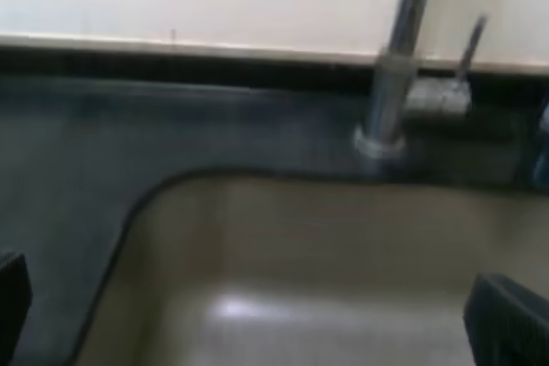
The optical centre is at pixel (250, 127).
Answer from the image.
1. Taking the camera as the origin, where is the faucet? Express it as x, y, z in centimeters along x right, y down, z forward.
[12.9, -3.2, 37.7]
